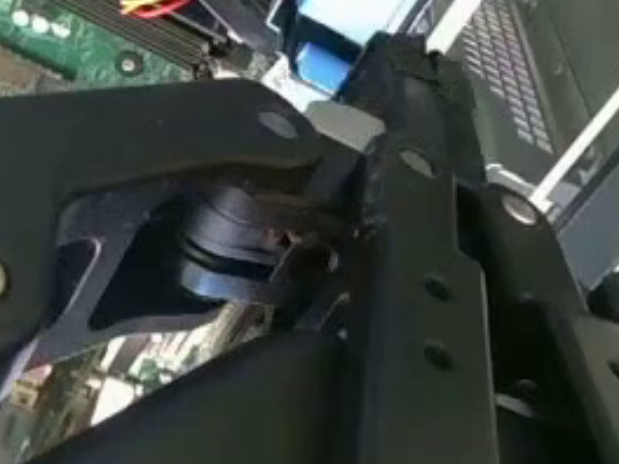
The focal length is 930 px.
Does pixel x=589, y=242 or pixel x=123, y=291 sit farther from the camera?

Pixel x=589, y=242 is the farther one.

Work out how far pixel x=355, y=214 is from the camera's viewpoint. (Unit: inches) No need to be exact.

It's roughly 4 inches from the lens.

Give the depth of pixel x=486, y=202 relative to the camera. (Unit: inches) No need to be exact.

Maybe 5 inches.

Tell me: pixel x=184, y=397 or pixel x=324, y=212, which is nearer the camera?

Pixel x=184, y=397, I think.

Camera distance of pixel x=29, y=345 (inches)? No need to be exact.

Its depth is about 3 inches.

